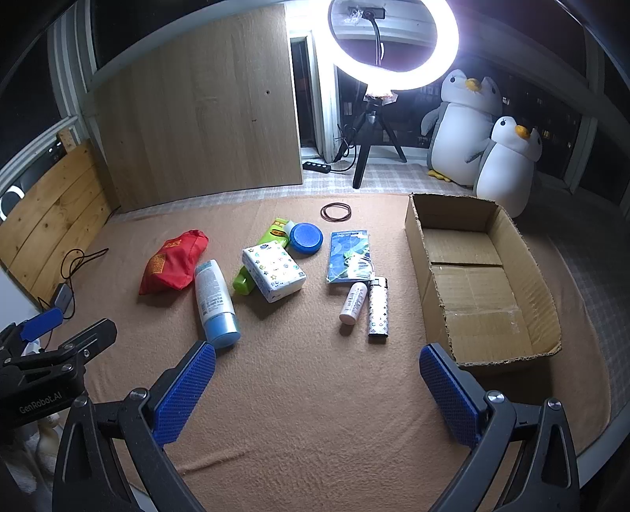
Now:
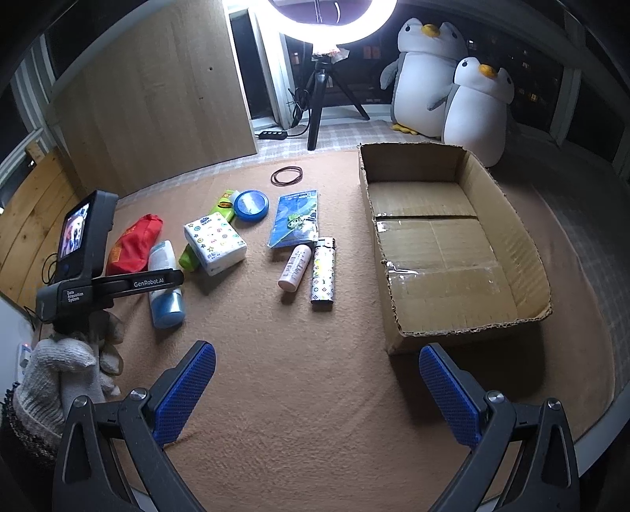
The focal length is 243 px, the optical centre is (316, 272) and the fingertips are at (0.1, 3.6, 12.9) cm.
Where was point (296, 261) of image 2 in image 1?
[355, 297]
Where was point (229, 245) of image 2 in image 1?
[291, 275]
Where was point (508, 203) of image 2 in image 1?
[531, 256]
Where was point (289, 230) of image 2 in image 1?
[347, 268]
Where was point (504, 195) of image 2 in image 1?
[528, 249]
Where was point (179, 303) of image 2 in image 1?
[235, 325]
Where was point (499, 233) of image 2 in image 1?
[521, 282]
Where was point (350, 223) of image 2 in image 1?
[398, 266]
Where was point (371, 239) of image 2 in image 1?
[419, 281]
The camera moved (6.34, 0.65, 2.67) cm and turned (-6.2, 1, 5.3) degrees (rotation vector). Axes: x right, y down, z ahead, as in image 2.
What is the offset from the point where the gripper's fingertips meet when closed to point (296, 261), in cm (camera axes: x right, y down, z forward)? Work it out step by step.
In image 1: (355, 297)
Lens distortion: small
Without the rotation = (355, 297) rotated by (6.2, -1, -5.3) degrees = (351, 267)
Shift in x = 351 − 296 = 55 px
Pixels from centre = 351 − 316 = 35 px
Depth = (focal length × move right − pixels from centre × move ahead) ÷ shift = (243 × 6.34 − 35 × 2.67) ÷ 55 = (1540.62 − 93.45) ÷ 55 = 1447.17 ÷ 55 = 26.3 cm
Right of the camera = (x − centre x) × depth ÷ focal length = (296 − 316) × 26.3 ÷ 243 = -2.2 cm
Down from the camera = (y − centre y) × depth ÷ focal length = (261 − 272) × 26.3 ÷ 243 = -1.2 cm
From the fingertips = (right, down, depth) − fingertips = (-2.2, -1.2, 26.3) − (0.1, 3.6, 12.9) = (-2.3, -4.8, 13.4) cm
Between the fingers? no
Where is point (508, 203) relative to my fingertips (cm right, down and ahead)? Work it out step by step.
In image 1: (531, 256)
Lens distortion: too large to triangulate
Depth ≈ 20.8 cm
Right of the camera ≈ 22.3 cm
Down from the camera ≈ -8.1 cm
From the fingertips = (right, down, depth) − fingertips = (22.3, -8.1, 20.8) − (0.1, 3.6, 12.9) = (22.2, -11.7, 7.9) cm
Between the fingers? no
